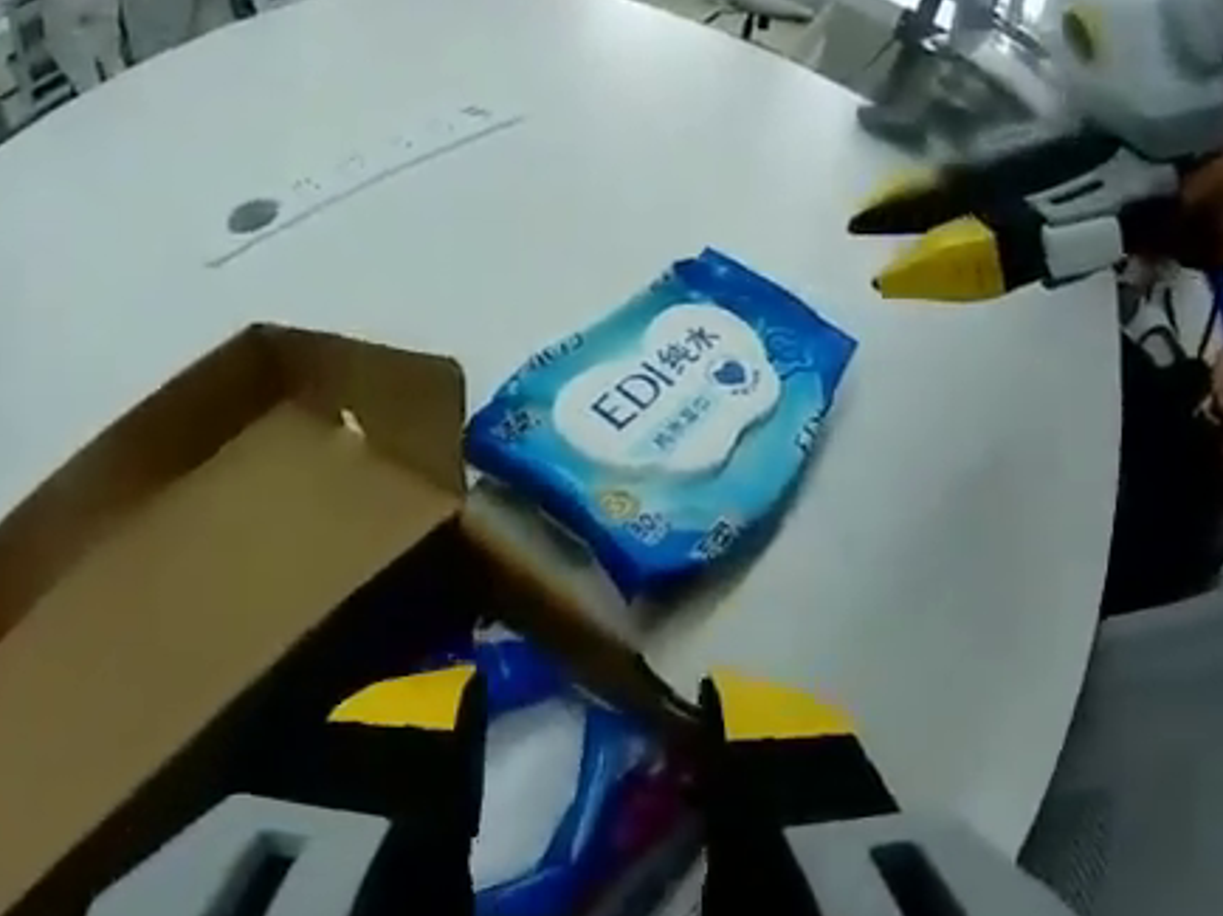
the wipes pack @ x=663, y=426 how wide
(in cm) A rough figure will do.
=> The breadth of the wipes pack @ x=663, y=426 is about 12 cm.
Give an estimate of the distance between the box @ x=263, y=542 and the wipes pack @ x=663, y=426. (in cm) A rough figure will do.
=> The estimated distance from the wipes pack @ x=663, y=426 to the box @ x=263, y=542 is 16 cm.
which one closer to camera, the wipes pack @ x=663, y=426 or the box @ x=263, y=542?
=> Of the wipes pack @ x=663, y=426 and the box @ x=263, y=542, the lower depth value goes to the box.
